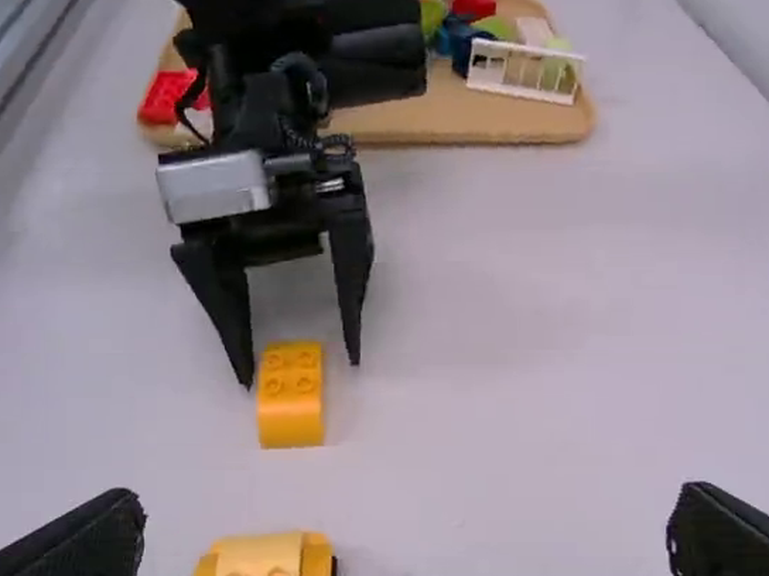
In the gripper's forward direction, the gap from the tips to the yellow block at (290, 379) measures 172 mm.
To grasp the yellow block at (290, 379), the jaws have to slide left.
